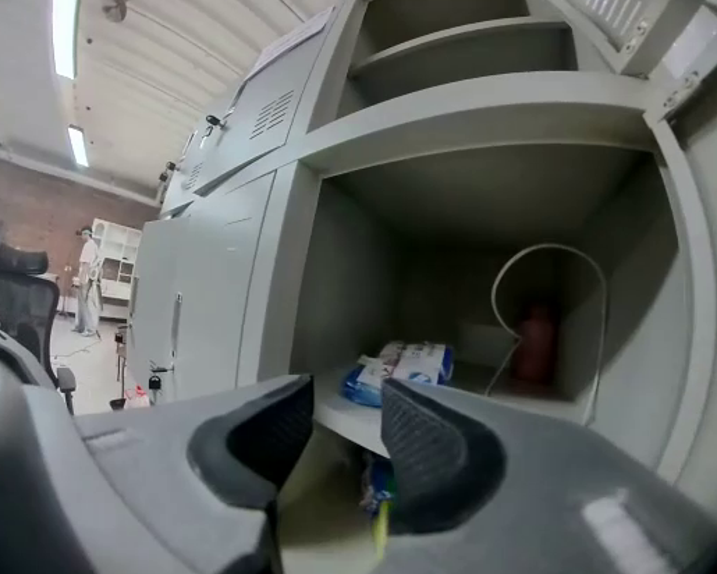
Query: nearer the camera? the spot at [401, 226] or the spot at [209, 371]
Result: The spot at [209, 371]
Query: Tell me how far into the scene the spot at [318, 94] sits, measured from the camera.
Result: Approx. 16.5 centimeters
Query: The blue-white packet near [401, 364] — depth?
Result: Approx. 21.2 centimeters
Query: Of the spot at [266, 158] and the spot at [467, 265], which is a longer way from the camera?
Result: The spot at [467, 265]
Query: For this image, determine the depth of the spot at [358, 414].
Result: Approx. 17.5 centimeters
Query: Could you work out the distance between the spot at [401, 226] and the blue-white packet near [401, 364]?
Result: Approx. 24.1 centimeters
